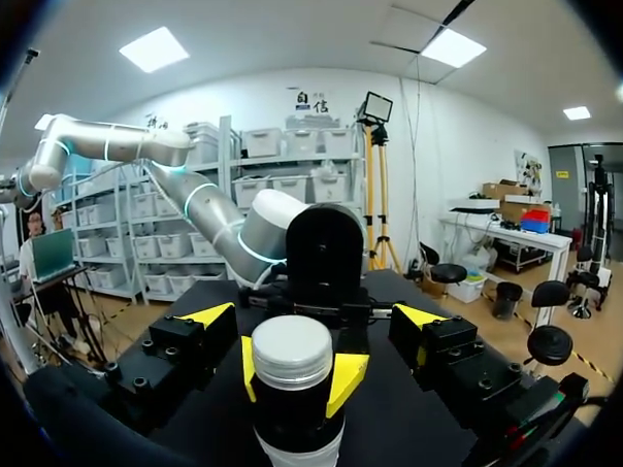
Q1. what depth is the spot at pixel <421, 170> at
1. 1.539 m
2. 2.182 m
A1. 2. 2.182 m

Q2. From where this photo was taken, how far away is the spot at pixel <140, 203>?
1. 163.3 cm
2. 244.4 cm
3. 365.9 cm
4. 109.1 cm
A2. 1. 163.3 cm

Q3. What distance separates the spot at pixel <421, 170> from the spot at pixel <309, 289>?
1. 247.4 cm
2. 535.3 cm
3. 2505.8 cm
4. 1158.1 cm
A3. 1. 247.4 cm

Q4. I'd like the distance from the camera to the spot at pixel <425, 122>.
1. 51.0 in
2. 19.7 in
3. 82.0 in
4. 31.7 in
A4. 3. 82.0 in

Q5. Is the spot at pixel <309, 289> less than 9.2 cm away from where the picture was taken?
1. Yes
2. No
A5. 2. No

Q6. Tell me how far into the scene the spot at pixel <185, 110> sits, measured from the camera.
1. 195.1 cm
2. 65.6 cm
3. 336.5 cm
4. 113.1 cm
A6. 1. 195.1 cm

